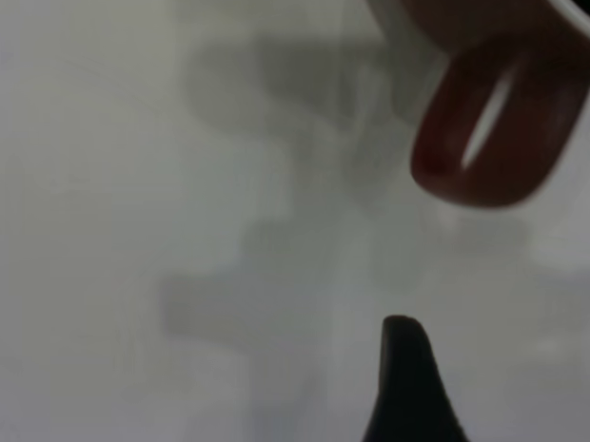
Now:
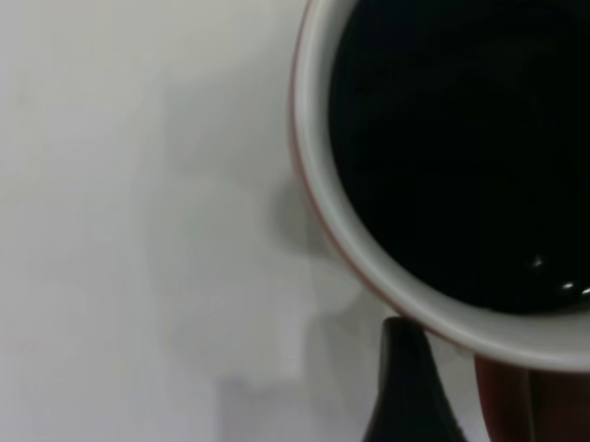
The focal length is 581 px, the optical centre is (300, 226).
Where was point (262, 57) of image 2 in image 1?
out of view
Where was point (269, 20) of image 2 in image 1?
out of view
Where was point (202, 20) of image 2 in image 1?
out of view
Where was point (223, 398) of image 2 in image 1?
out of view
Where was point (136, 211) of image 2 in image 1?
out of view
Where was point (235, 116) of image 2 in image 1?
out of view
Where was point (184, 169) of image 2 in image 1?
out of view
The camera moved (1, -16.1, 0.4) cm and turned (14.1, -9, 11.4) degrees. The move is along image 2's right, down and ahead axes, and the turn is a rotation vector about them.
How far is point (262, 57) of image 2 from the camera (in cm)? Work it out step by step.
In image 1: out of view, so can't triangulate
Depth by eye ~ 18.8 cm
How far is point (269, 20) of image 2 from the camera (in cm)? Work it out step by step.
In image 1: out of view, so can't triangulate
Depth by eye ~ 18.7 cm
